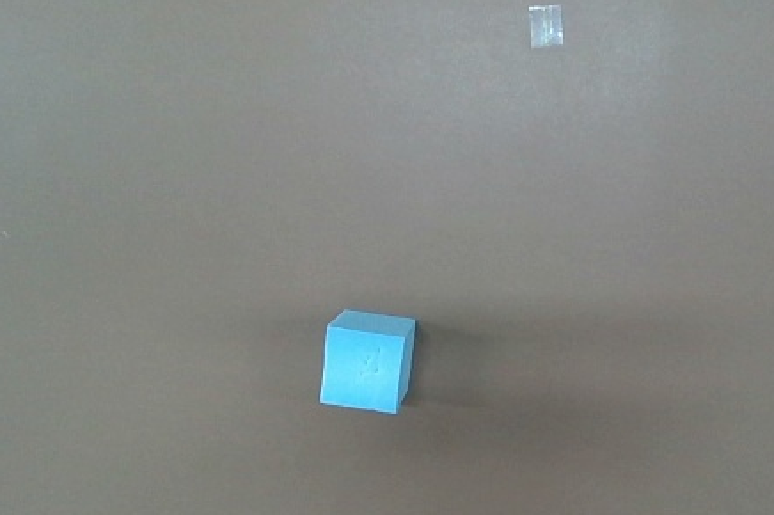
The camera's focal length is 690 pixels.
Q1. 4.2 inches: is the blue block wider than that? Yes or no?
A1. No

Q2. What depth does the camera see the blue block at, in inches? No need to be exact. Reply in plain English.
A2. About 20 inches.

